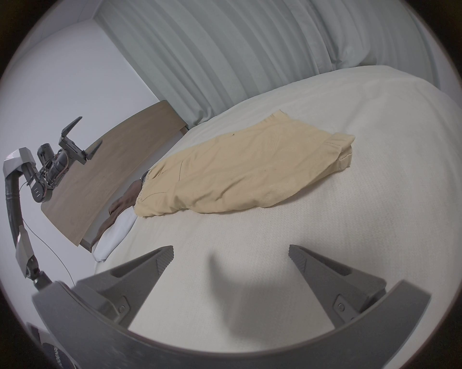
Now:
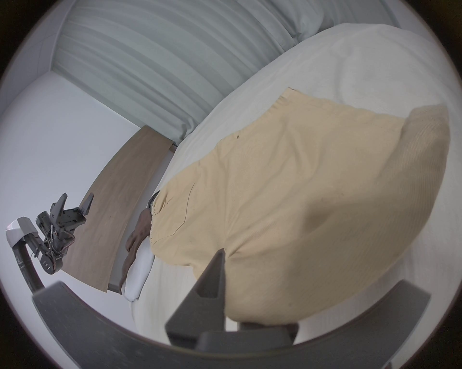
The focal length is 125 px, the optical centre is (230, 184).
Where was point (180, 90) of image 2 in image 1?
[208, 78]
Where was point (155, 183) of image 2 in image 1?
[156, 158]
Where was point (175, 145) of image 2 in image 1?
[187, 128]
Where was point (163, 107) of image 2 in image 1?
[187, 88]
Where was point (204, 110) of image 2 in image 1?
[225, 104]
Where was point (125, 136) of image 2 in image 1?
[142, 104]
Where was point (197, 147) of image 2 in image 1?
[205, 138]
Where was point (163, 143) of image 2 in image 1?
[175, 123]
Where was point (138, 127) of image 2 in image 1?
[157, 99]
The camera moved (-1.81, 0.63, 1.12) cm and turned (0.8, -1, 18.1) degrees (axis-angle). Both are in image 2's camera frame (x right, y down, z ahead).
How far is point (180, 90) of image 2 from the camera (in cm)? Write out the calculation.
Match in image 1: (208, 78)
Lens distortion: too large to triangulate
Depth ≈ 91.1 cm
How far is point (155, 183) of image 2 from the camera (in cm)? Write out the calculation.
Match in image 1: (156, 158)
Lens distortion: too large to triangulate
Depth ≈ 102.3 cm
